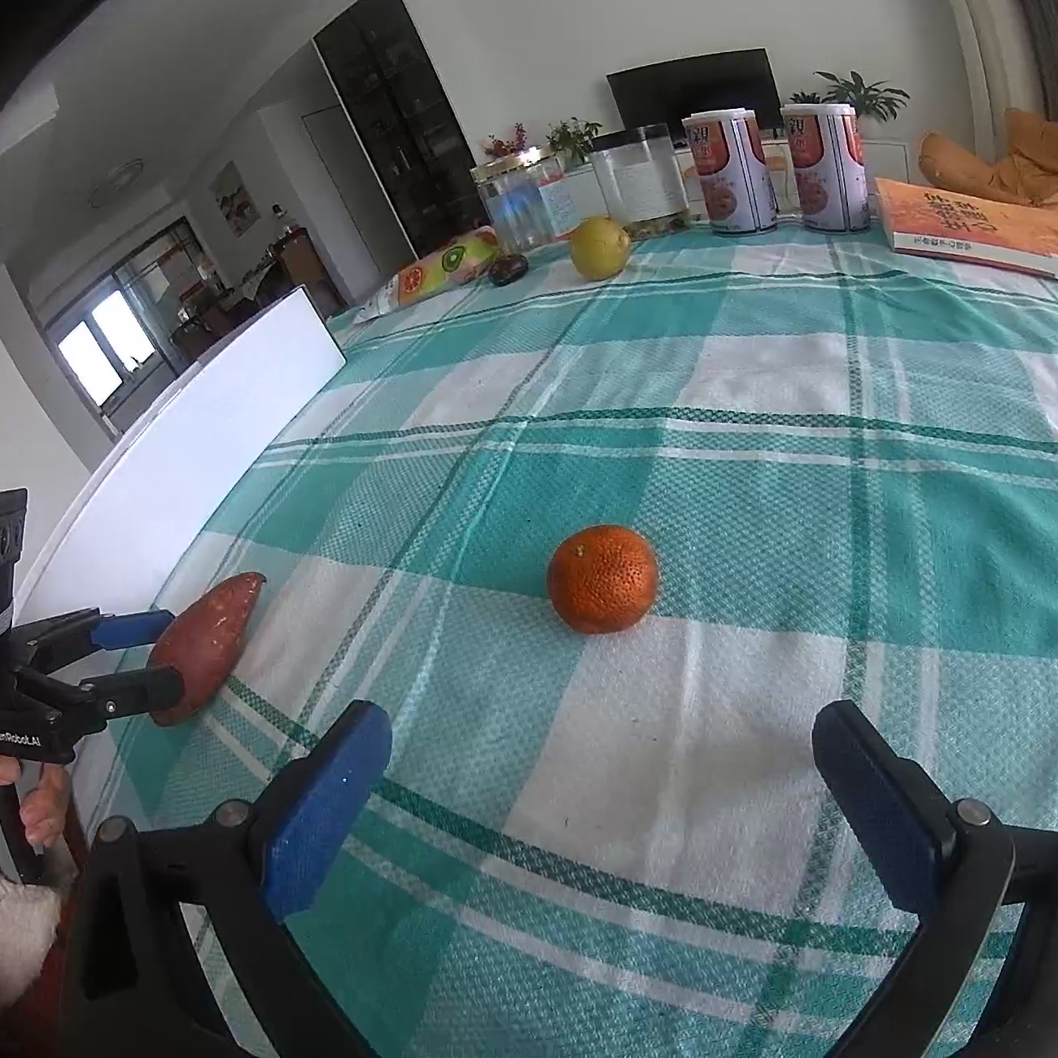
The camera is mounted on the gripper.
**From the camera's view, the space between the small orange at <602, 578> and the orange book at <928, 222> lies on which side of the orange book at <928, 222>, right or left?**
left

**If the items were numbered upward starting from the bottom of the picture, which of the lemon at <598, 244> or the small orange at <602, 578> gets the smaller number?**
the small orange

**To line the lemon at <598, 244> up vertically with the orange book at <928, 222> in the picture, must the lemon at <598, 244> slide to the left?**
no

**In a depth map where nearer surfaces are rendered brighter, which of the small orange at <602, 578> or the orange book at <928, 222> would appear darker?**
the orange book

**If a sensor reports each object's distance from the lens in meters, which reading would be lower, the small orange at <602, 578> or the orange book at <928, 222>?**
the small orange

